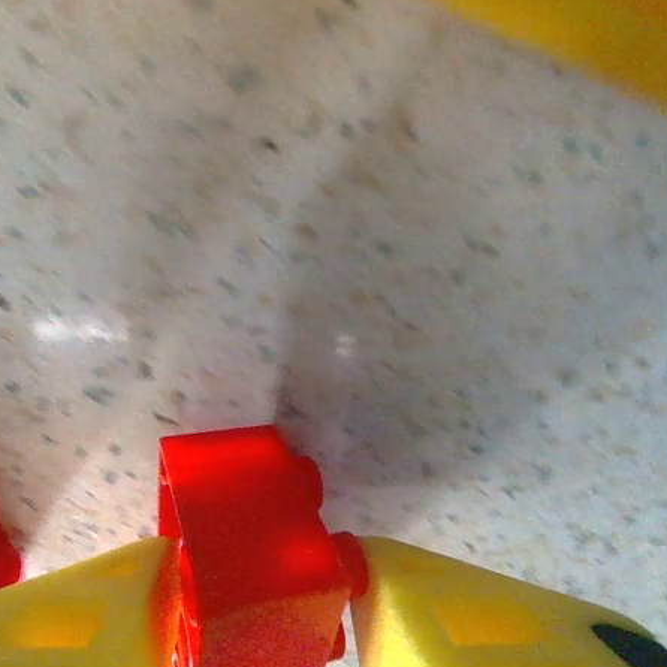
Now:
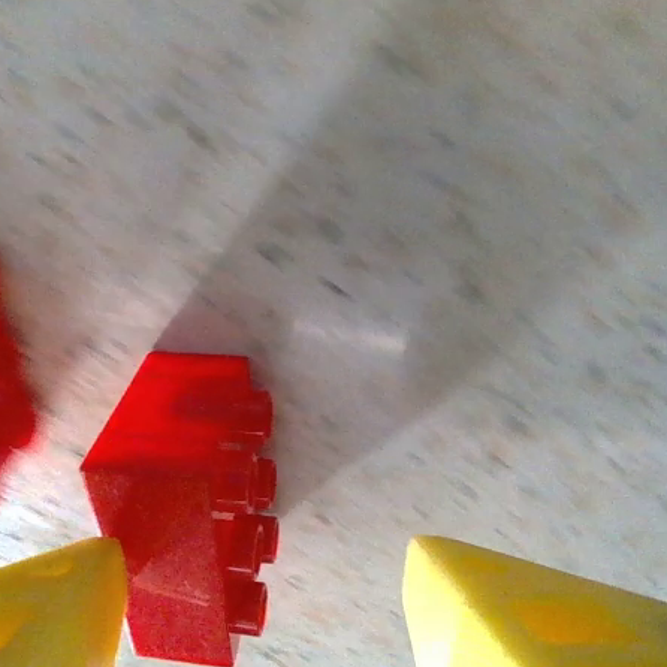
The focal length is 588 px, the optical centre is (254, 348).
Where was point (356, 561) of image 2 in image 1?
hidden
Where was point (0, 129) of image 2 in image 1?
out of view
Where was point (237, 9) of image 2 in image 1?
[5, 191]
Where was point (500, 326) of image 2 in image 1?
[327, 438]
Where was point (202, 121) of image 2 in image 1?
[0, 288]
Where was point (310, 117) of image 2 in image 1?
[98, 276]
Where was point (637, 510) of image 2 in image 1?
hidden
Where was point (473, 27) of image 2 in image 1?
[226, 189]
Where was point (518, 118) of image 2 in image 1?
[290, 262]
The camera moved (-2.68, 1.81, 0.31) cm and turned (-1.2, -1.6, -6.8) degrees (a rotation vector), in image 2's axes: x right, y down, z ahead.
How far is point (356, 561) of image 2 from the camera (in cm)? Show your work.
In image 1: hidden, so can't triangulate
Depth by eye ≈ 13.1 cm
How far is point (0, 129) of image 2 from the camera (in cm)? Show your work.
In image 1: out of view, so can't triangulate
Depth by eye ≈ 9.2 cm
